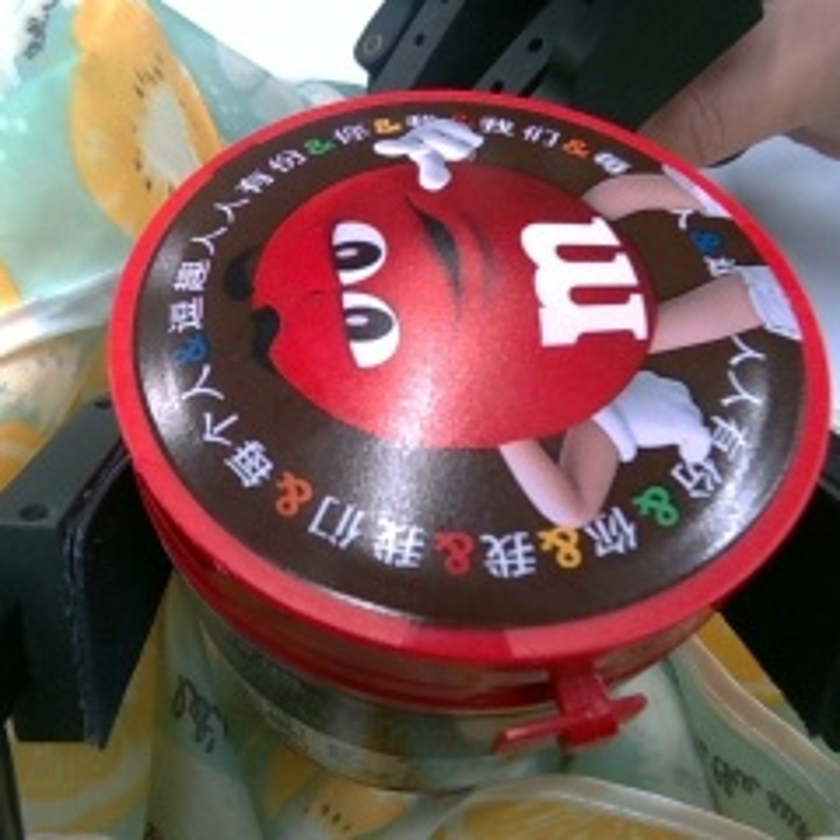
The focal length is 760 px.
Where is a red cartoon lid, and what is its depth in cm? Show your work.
Location: (470, 383)
Edge pixels: (112, 336), (828, 420)
Apparent size = sqrt((828 - 112)**2 + (420 - 336)**2) = 721 px
Physical size ~ 6.6 cm
Distance from the camera = focal length * physical size / apparent size = 760 * 6.6 / 721 = 7.0 cm
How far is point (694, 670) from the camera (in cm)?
14.7
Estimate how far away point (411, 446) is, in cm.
6.5
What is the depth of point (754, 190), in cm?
25.6
